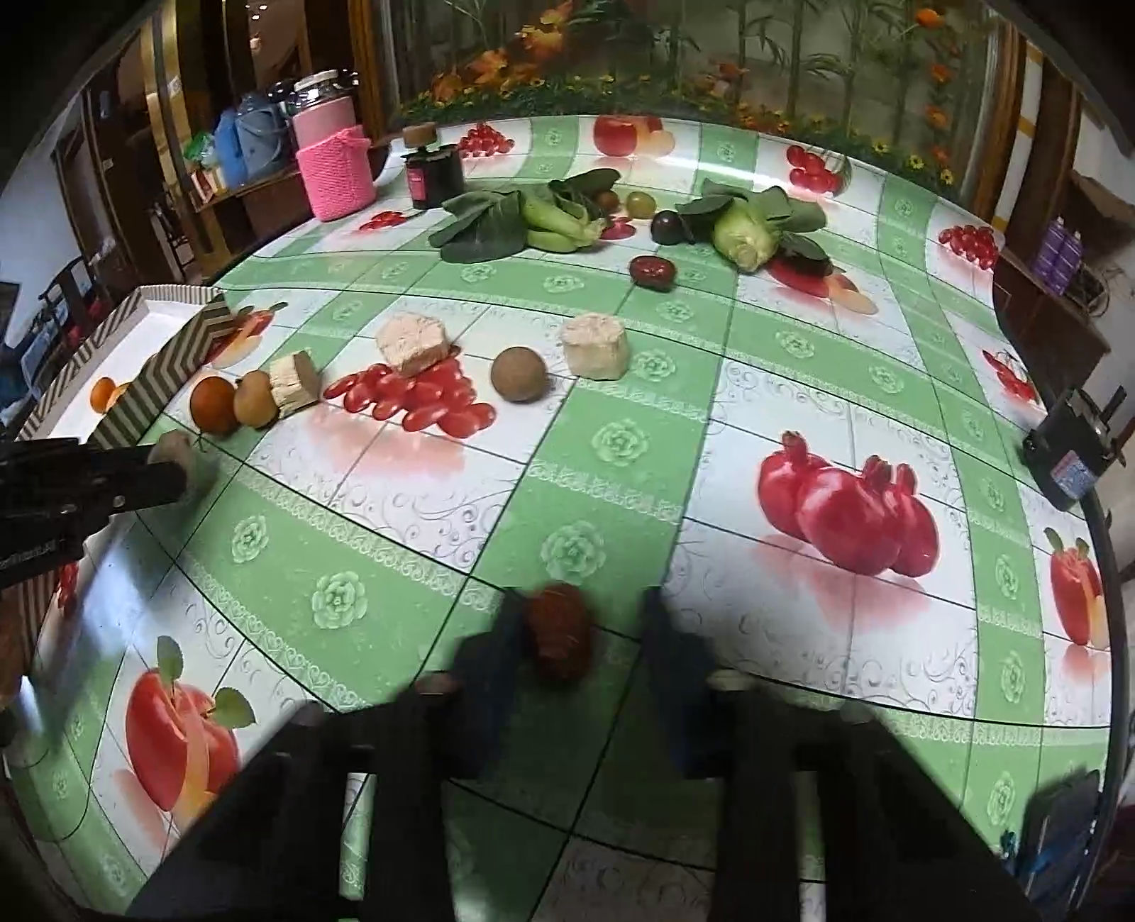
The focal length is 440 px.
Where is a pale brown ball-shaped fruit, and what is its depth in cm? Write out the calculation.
Location: (518, 376)
Endpoints: (490, 374), (547, 374)
Apparent size = 547 − 490 = 57 px
Real size ≈ 2.3 cm
Depth = focal length × real size ÷ apparent size = 440 × 2.3 ÷ 57 = 17.8 cm
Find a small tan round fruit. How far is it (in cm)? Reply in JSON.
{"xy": [254, 405], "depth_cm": 16.1}
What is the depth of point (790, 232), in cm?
25.0
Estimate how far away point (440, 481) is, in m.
0.155
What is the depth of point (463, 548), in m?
0.140
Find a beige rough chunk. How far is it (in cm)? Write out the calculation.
Location: (596, 350)
Endpoints: (563, 346), (628, 346)
Apparent size = 628 − 563 = 65 px
Real size ≈ 2.7 cm
Depth = focal length × real size ÷ apparent size = 440 × 2.7 ÷ 65 = 18.3 cm
